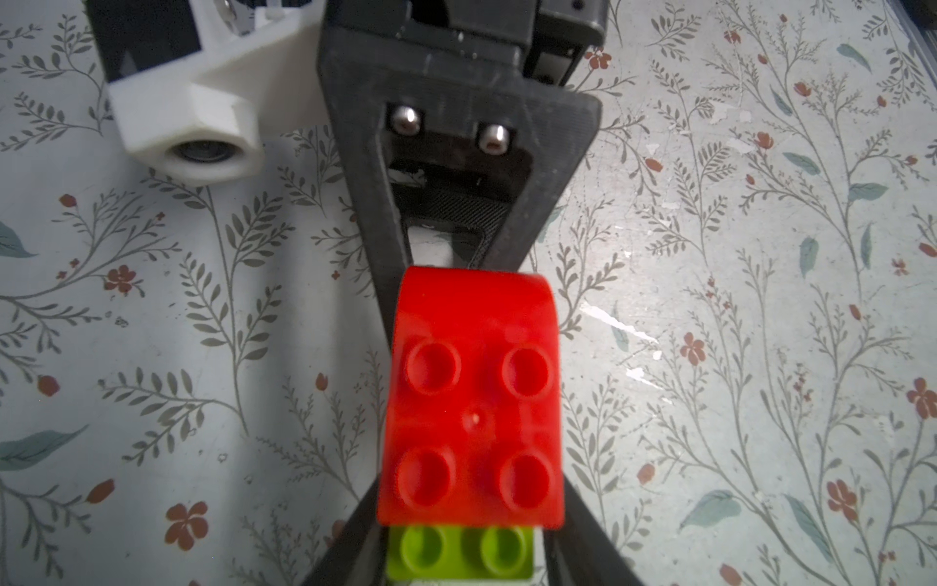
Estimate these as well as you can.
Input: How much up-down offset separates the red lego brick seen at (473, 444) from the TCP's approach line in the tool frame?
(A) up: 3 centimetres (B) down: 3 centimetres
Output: (A) up: 3 centimetres
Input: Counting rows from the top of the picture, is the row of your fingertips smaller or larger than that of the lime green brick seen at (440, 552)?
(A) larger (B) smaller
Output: (B) smaller
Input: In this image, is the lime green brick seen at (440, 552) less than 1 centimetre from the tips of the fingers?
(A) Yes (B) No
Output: (B) No
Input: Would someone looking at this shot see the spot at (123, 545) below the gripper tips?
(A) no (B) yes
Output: (B) yes
